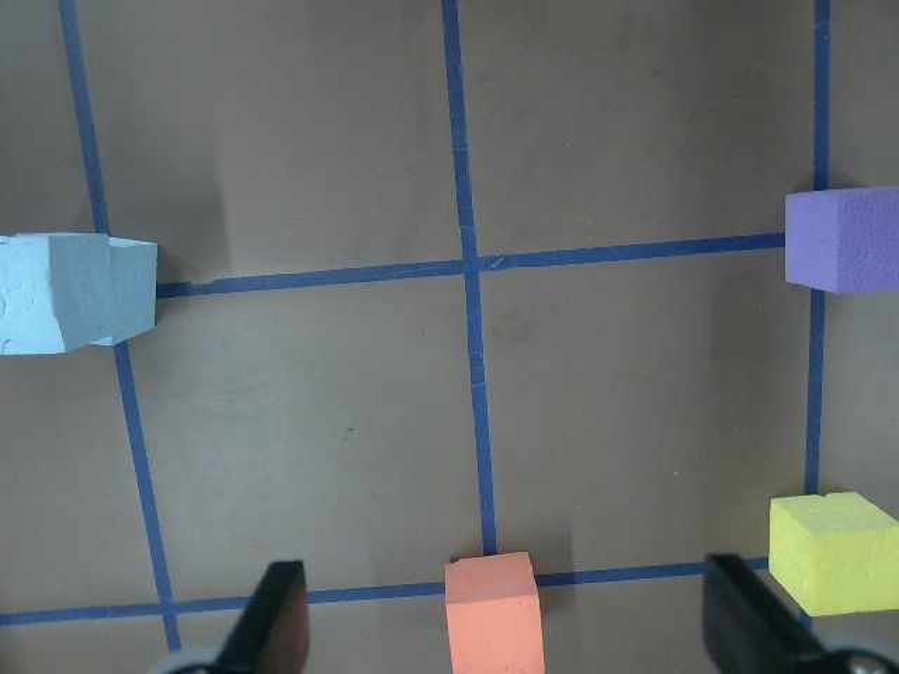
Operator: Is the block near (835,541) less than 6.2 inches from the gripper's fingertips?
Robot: no
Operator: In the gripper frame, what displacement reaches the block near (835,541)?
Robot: 9.2 inches right, 4.0 inches down, 9.8 inches forward
